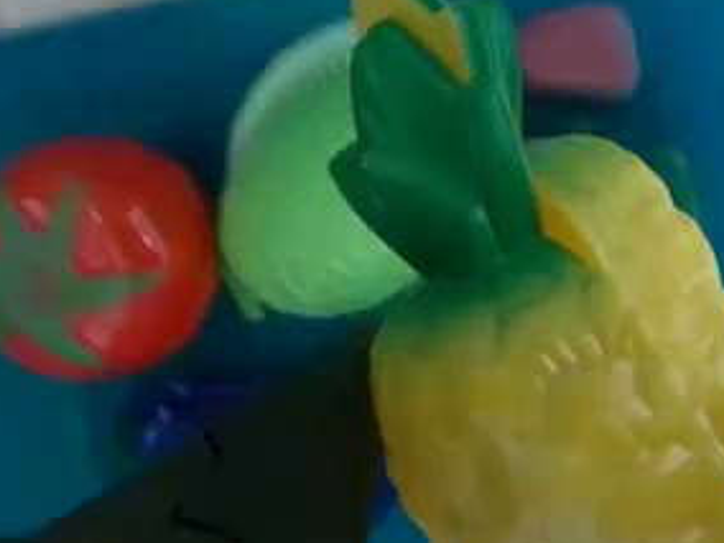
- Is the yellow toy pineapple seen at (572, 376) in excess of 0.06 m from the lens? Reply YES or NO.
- YES
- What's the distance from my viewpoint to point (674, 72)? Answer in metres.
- Approx. 0.198 m
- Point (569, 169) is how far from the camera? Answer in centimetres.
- Approx. 8.8 cm
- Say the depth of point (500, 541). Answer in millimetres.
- Approx. 85 mm
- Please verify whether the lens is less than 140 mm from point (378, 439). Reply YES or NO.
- YES
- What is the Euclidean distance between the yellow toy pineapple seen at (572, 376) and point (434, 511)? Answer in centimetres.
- Approx. 2.2 cm
